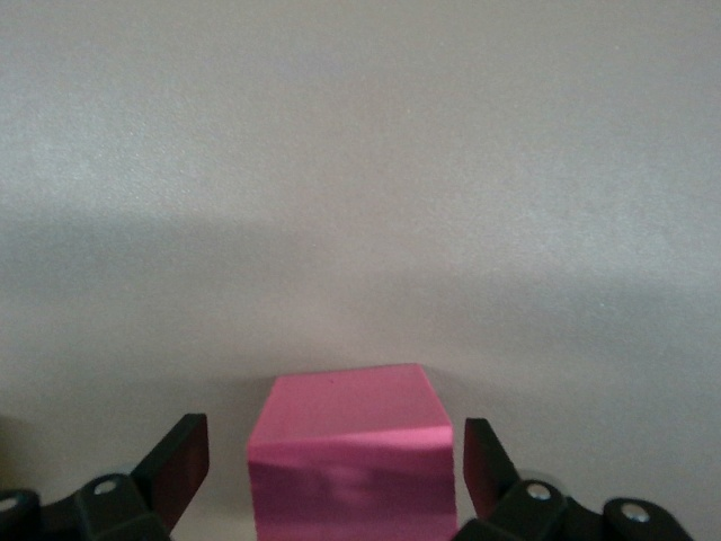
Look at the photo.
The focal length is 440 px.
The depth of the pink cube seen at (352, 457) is 12 centimetres.
